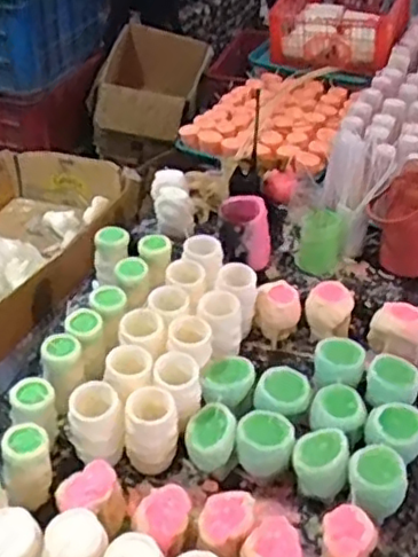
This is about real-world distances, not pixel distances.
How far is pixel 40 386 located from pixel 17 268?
41.7cm

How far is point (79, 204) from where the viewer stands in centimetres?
147.3

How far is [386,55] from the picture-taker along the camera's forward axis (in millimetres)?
1579

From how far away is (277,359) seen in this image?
3.472 ft

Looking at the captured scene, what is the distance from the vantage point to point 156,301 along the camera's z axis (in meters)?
0.998

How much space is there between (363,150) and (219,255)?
31.6cm

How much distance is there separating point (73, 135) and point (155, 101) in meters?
0.283

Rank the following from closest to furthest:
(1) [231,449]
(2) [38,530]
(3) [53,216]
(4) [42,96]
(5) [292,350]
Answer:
(2) [38,530] < (1) [231,449] < (5) [292,350] < (3) [53,216] < (4) [42,96]

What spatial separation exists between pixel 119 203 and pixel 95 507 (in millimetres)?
701

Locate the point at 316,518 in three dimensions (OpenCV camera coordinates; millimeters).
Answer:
(130, 288, 867)

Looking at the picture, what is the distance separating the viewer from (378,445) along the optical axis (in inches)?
33.73

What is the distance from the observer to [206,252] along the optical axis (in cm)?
109.1

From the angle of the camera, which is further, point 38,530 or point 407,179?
point 407,179

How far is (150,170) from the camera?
84.83 inches

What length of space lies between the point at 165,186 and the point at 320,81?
600mm

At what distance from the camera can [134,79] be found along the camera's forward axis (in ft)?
8.127

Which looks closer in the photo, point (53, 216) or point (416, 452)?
point (416, 452)

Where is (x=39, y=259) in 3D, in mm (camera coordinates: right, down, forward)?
(-299, -35, 1295)

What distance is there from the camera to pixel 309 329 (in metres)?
1.083

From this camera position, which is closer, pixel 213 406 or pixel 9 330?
pixel 213 406

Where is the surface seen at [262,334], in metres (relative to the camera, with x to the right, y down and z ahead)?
(0.082, 0.084, 1.085)

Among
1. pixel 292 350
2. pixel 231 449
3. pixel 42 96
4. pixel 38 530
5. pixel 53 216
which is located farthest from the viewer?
pixel 42 96

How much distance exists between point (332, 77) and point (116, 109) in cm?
71.7
